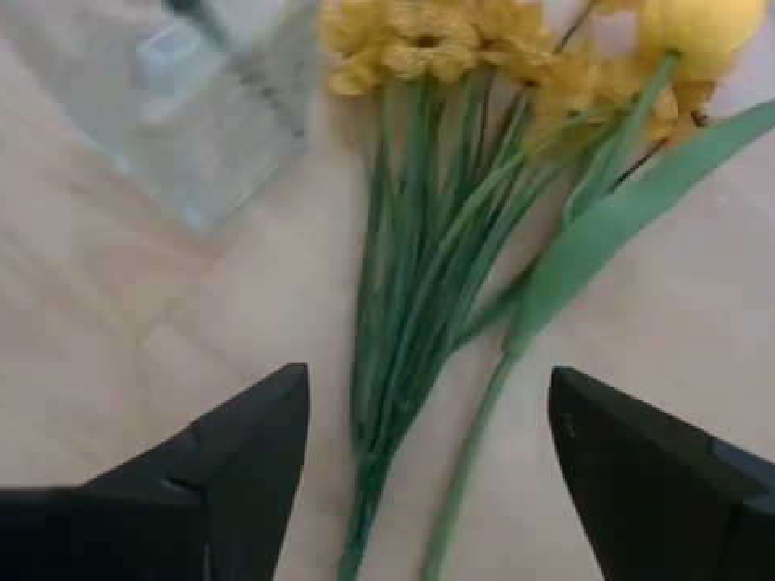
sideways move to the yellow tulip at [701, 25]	right 9.5 cm
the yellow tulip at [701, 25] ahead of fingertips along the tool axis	9.5 cm
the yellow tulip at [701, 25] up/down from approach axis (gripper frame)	up 7.9 cm
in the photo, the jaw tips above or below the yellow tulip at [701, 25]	below
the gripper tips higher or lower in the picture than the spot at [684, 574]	higher
